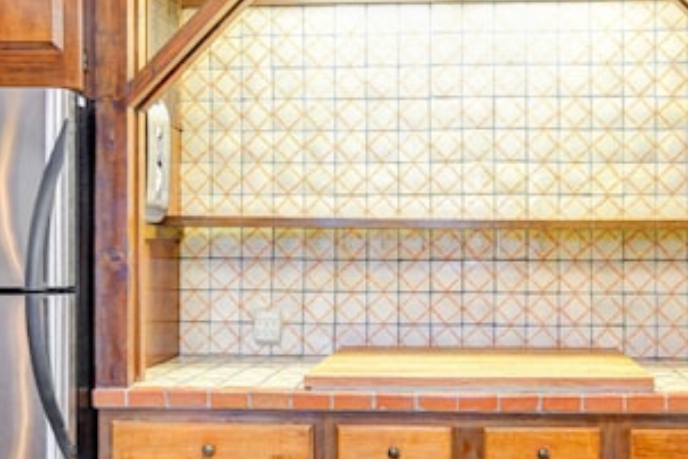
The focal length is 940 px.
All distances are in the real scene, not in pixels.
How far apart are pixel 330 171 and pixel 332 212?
145 mm

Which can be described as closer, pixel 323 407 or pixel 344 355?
pixel 323 407

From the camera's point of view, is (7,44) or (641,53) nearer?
(7,44)

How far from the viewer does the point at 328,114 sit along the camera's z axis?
11.0 feet

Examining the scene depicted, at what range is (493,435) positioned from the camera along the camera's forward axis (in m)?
2.52

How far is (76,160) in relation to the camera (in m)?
2.51

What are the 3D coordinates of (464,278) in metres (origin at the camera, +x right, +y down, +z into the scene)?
(0.42, 0.17, 3.26)

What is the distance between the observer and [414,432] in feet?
8.30

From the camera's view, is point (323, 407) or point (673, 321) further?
point (673, 321)

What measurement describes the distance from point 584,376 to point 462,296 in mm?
769

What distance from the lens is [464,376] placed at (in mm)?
2602

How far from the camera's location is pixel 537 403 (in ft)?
8.17

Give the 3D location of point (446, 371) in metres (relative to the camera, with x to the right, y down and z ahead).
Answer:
(0.29, 0.41, 2.68)

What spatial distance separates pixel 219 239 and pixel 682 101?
1667mm

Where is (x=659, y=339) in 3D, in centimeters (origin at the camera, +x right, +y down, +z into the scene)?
(108, 38, 318)

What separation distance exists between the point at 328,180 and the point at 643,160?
1.09 metres

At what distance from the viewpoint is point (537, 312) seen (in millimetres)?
3228

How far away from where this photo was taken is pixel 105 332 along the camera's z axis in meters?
2.67

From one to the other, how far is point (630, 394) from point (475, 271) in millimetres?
894

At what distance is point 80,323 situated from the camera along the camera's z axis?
8.61 feet

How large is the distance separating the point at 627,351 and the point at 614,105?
84 centimetres
